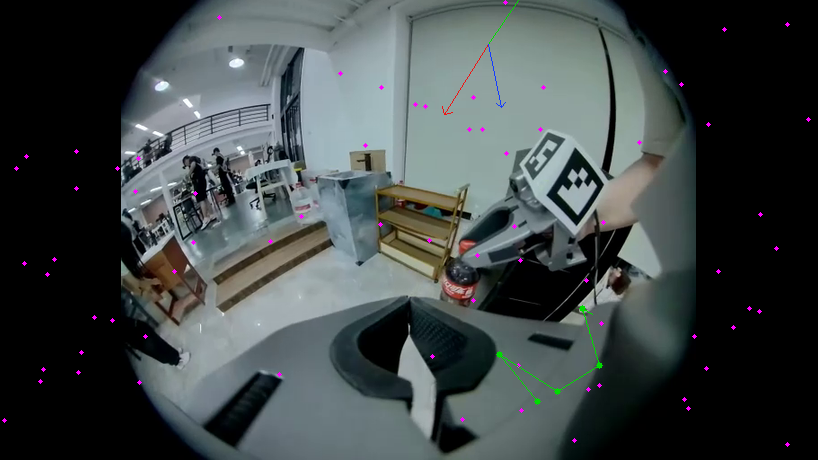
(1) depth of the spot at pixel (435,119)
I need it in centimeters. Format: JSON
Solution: {"value_cm": 100.7}
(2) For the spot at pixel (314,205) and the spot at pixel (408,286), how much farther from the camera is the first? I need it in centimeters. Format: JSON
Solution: {"value_cm": 48.7}
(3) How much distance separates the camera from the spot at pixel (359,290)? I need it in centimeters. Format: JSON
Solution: {"value_cm": 104.6}
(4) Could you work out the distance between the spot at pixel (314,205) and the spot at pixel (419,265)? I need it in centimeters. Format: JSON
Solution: {"value_cm": 155.0}
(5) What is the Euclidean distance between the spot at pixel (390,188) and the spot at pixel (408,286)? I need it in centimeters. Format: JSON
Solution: {"value_cm": 87.8}
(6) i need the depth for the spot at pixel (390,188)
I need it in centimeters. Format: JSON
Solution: {"value_cm": 120.2}
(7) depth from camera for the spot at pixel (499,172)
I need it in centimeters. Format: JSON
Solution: {"value_cm": 93.7}
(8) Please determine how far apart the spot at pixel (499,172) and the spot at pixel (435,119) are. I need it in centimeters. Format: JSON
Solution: {"value_cm": 72.2}
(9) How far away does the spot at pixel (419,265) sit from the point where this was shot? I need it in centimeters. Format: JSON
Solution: {"value_cm": 116.5}
